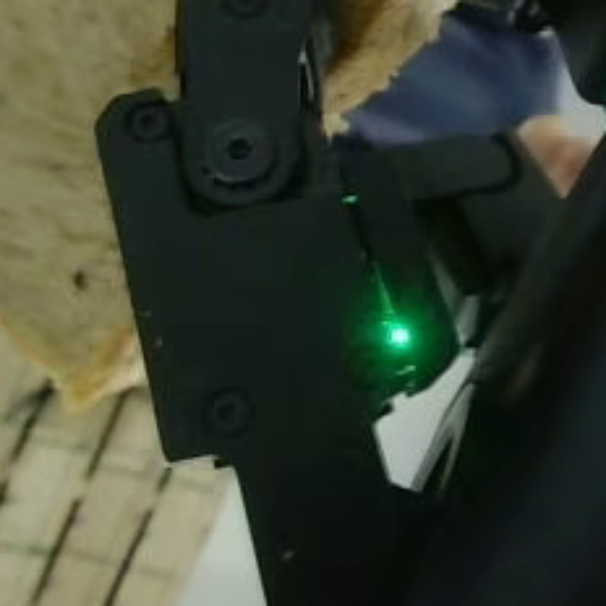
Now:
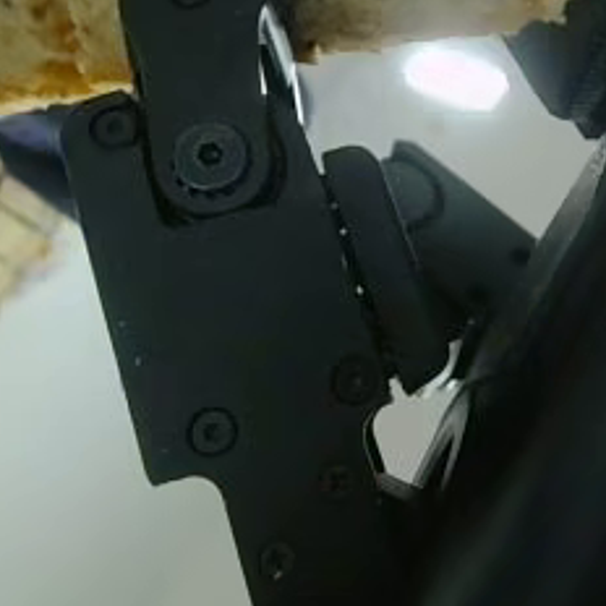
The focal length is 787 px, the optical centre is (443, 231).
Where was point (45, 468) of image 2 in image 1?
hidden
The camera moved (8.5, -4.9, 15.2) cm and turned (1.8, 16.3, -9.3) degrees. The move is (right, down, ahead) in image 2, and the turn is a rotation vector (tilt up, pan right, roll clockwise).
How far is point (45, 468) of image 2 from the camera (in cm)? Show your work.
In image 1: hidden, so can't triangulate
Depth by eye ≈ 321.2 cm
